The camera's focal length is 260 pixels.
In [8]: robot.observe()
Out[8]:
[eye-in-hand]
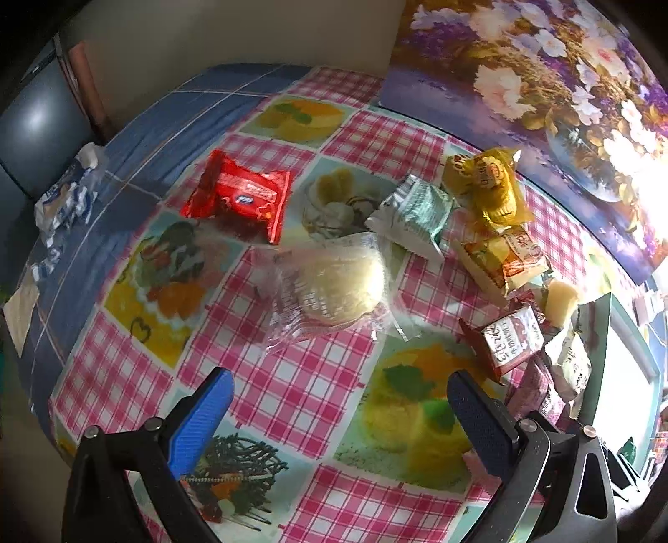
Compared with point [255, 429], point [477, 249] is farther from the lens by 2.9 centimeters.
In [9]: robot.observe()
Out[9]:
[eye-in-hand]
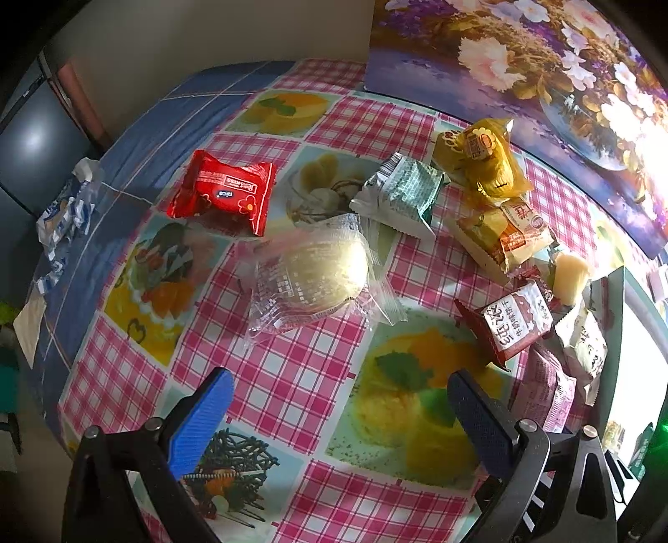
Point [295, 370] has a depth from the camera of 16.2 centimeters.
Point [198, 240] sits 19.7 centimeters from the camera.
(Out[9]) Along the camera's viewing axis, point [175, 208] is 16.7 centimeters out.
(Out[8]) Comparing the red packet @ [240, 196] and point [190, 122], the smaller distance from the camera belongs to the red packet @ [240, 196].
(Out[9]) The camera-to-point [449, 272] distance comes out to 18.2 centimeters.
